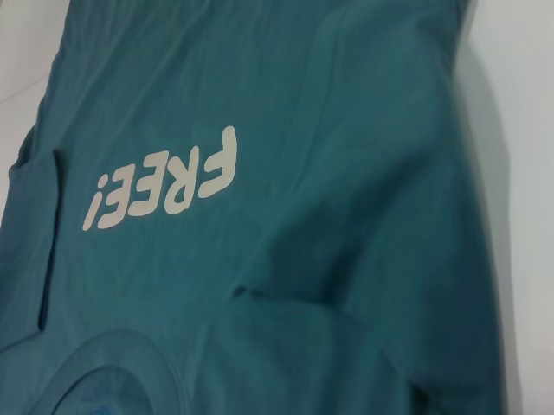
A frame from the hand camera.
Q: Say how far the point at (358, 399) is from the shirt at (304, 258). Measure in mm. A rough figure will do. Just the number.
A: 67
Q: By how much does the camera's distance to the point at (248, 221) exceed its distance to the point at (425, 120) in mm? A rough figure will do. Just the number.
A: 73
Q: Which is the closer of the two, the point at (358, 399) or the point at (241, 144)?
A: point at (358, 399)
Q: Which is at less depth: the point at (239, 12) or the shirt at (304, 258)?
A: shirt at (304, 258)
Q: What is the distance between the point at (239, 12) and the point at (77, 110), measured point to point in mm? A rough figure will do. Just the number.
A: 223
